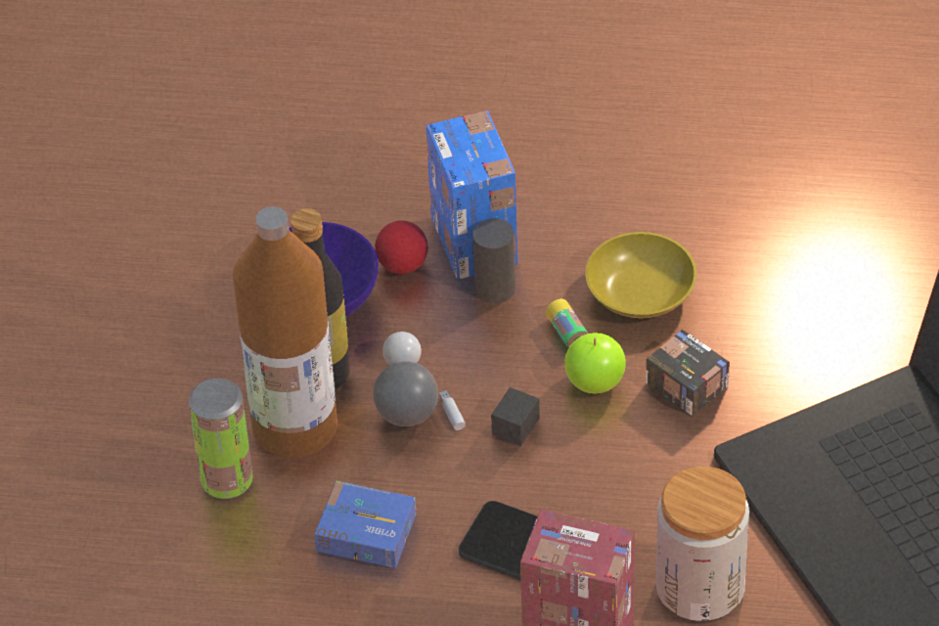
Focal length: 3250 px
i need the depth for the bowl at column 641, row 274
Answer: Approximately 3.45 m.
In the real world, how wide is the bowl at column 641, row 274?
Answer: Approximately 0.12 m.
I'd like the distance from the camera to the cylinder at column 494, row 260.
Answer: Approximately 3.39 m.
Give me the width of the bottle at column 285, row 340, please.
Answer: Approximately 0.09 m.
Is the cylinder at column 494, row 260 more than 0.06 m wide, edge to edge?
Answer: No.
